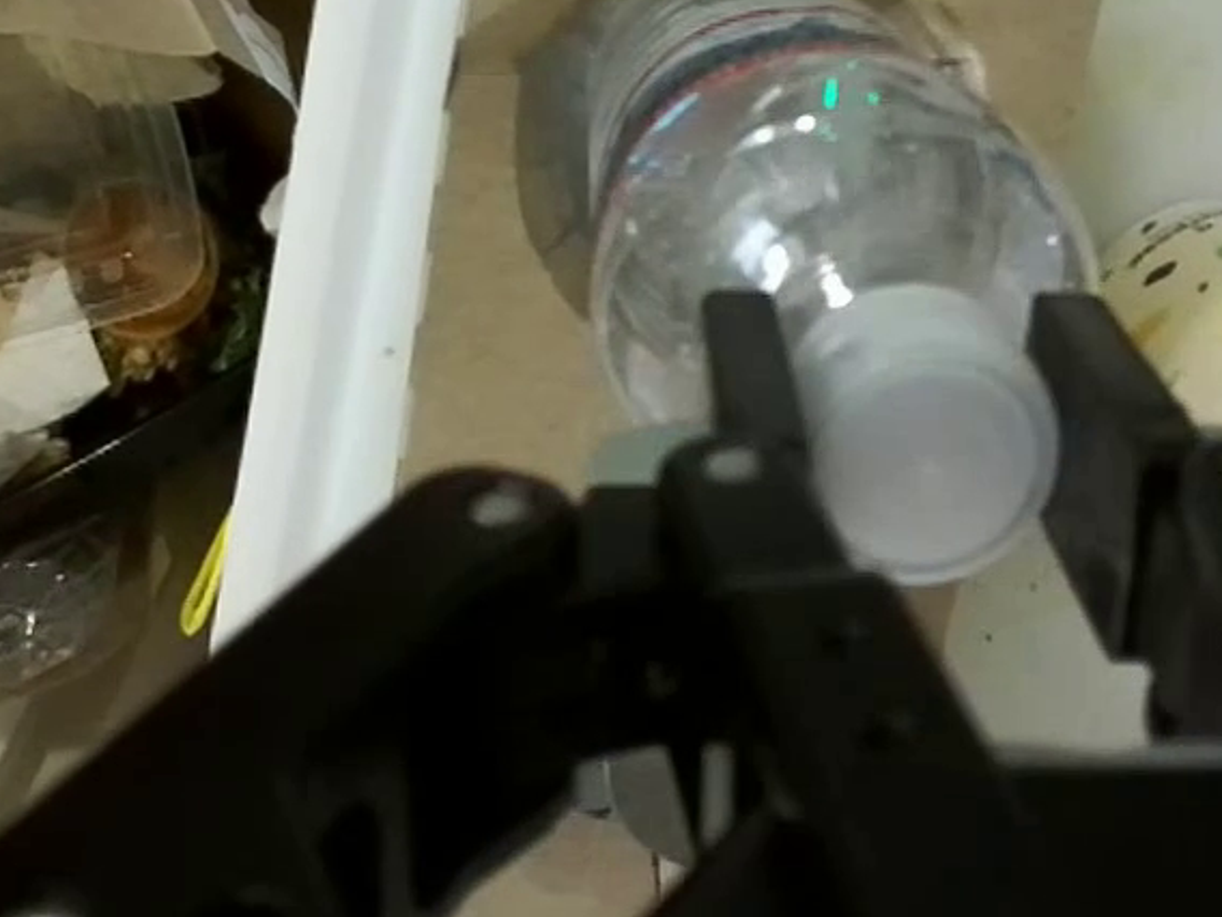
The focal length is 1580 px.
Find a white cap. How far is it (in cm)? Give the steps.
Position in the image: (928, 405)
Edge pixels: (859, 297), (990, 561)
Size in the image = sqrt((990 - 859)^2 + (561 - 297)^2) = 295 px
Actual size ≈ 2.9 cm
Depth = focal length * actual size / size in the image = 1580 * 2.9 / 295 = 15.5 cm
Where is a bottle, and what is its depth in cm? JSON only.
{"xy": [814, 179], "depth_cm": 18.6}
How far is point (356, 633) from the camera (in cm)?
10.4
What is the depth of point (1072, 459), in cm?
15.2
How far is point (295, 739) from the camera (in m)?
0.09
